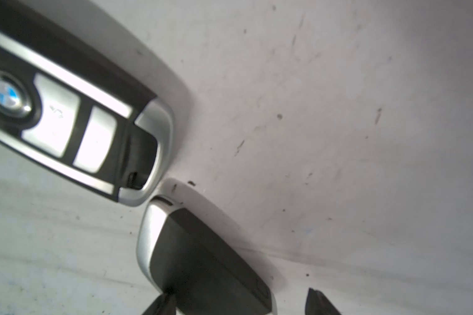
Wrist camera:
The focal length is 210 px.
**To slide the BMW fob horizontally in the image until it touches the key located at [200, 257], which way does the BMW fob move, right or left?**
Right.

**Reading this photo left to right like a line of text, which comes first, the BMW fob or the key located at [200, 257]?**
The BMW fob.

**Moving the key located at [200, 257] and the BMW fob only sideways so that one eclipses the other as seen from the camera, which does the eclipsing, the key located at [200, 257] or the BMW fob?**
The BMW fob.

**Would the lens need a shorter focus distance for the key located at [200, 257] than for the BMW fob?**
No.

